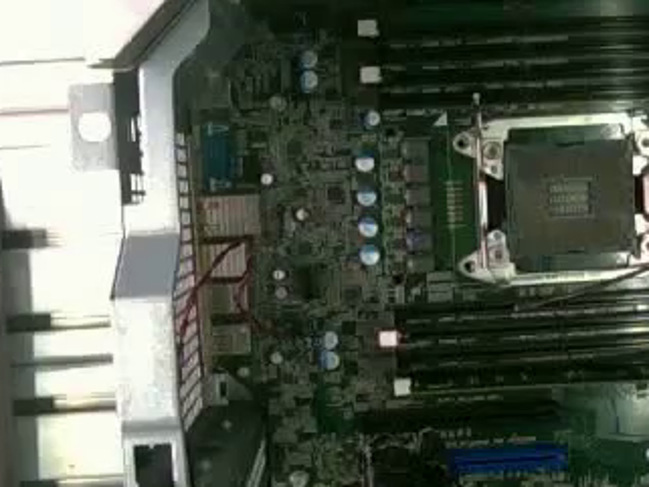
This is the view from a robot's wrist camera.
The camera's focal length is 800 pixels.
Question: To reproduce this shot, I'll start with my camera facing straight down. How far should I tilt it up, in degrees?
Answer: 4

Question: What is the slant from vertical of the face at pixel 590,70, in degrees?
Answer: 87

